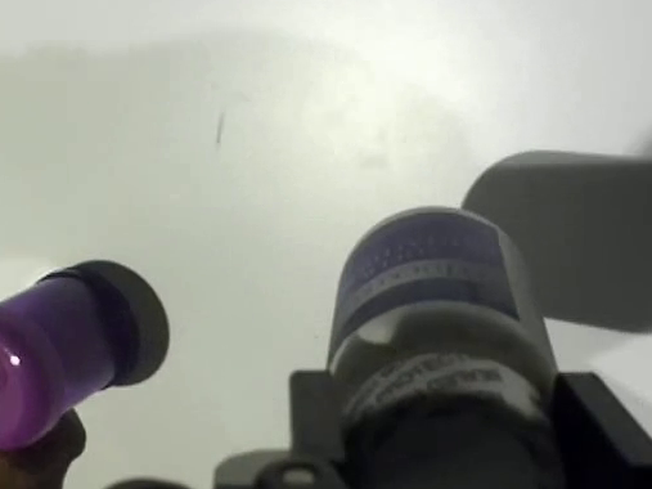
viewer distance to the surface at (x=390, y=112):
27.7 cm
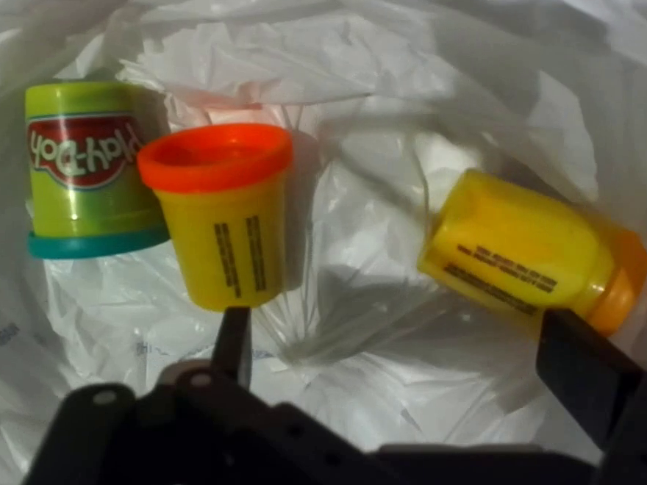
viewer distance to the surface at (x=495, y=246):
16.3 cm
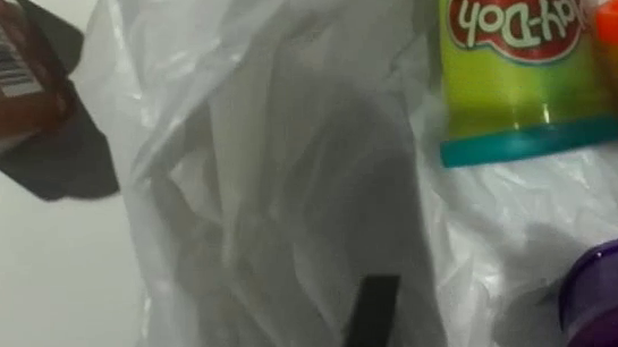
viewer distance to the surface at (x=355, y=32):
21.9 cm
